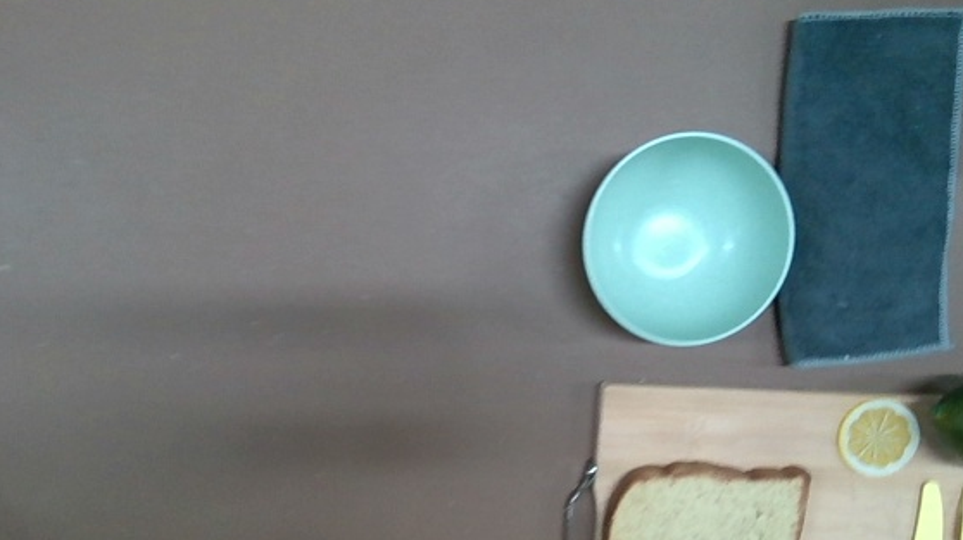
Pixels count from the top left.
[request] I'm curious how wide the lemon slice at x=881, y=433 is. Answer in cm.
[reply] 6.0 centimeters.
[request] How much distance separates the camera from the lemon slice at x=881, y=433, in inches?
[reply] 19.1 inches.
